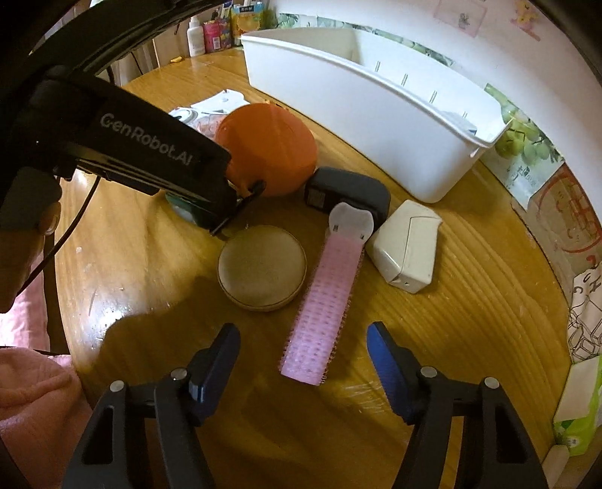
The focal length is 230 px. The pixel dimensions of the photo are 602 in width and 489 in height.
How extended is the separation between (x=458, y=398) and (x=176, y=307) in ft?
0.515

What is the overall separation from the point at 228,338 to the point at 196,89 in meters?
0.368

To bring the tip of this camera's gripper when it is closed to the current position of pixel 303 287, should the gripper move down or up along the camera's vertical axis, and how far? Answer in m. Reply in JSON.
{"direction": "up", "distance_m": 0.023}

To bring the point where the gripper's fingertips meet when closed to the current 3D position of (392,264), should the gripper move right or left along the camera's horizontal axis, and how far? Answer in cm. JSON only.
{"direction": "right", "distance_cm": 5.2}

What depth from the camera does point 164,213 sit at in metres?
0.158

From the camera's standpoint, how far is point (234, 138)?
0.125m

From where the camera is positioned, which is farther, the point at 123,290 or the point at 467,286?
the point at 467,286

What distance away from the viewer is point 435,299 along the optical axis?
0.148m

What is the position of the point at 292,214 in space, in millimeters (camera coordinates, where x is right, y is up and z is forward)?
(-9, 37, 165)

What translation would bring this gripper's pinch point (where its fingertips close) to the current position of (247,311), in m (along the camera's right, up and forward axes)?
(-0.036, 0.009, 0.007)

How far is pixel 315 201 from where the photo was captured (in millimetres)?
161

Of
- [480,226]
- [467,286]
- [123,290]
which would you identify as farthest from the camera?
[480,226]

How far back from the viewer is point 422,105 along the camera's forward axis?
11.0 cm

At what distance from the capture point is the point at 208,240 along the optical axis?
152 millimetres

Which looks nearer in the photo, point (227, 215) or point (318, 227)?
point (227, 215)

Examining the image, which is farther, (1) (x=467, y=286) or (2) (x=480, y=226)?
(2) (x=480, y=226)

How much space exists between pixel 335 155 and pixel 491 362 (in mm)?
226

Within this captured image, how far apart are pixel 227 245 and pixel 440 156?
0.508 ft

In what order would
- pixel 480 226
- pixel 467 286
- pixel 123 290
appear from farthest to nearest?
pixel 480 226 > pixel 467 286 > pixel 123 290

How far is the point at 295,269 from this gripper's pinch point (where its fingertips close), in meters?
0.035

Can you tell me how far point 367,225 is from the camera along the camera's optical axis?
0.437 ft

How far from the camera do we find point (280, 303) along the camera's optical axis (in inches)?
4.98

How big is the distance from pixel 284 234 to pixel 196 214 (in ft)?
0.200

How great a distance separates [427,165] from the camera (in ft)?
0.470

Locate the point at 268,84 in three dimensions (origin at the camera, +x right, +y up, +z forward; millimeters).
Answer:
(-45, 221, 217)

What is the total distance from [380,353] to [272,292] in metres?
0.065

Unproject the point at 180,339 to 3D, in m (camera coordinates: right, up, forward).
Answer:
(-0.078, -0.046, 0.124)
